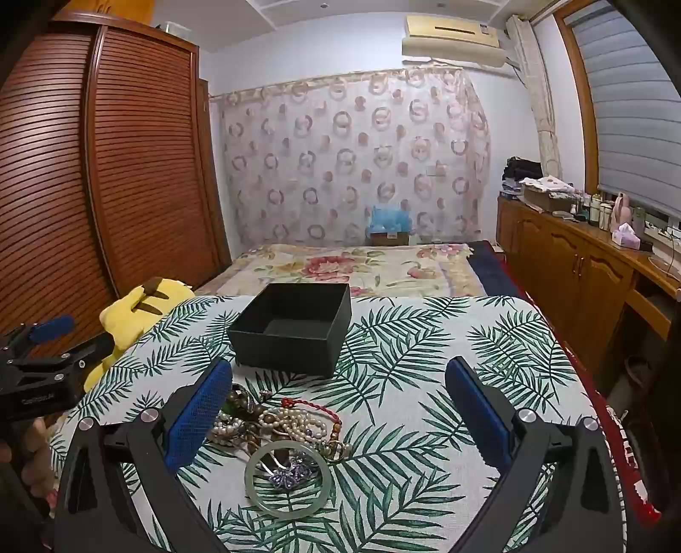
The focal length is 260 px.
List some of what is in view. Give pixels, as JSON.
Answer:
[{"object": "jade bangle", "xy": [288, 480]}]

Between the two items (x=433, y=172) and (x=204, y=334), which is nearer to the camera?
(x=204, y=334)

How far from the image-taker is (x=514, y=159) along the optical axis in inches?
61.61

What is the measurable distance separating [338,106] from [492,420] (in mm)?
2268

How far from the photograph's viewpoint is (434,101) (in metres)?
1.616

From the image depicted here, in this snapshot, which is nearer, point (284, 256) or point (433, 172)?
point (284, 256)

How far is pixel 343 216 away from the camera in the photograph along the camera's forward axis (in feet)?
7.113

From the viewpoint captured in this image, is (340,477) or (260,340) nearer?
(340,477)

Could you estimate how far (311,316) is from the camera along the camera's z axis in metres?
0.393

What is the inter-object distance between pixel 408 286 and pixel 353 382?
842 mm

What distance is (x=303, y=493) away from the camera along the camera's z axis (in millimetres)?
164

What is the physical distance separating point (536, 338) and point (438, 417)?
0.196m

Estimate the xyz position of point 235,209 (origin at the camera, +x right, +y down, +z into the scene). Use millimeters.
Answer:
(-975, -722, 2251)

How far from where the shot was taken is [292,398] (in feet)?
0.859

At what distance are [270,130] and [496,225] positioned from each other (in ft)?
6.986

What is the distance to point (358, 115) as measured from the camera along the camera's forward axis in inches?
70.19

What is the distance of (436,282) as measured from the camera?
42.18 inches

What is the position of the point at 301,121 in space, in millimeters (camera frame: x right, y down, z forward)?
(-312, -1375, 1846)
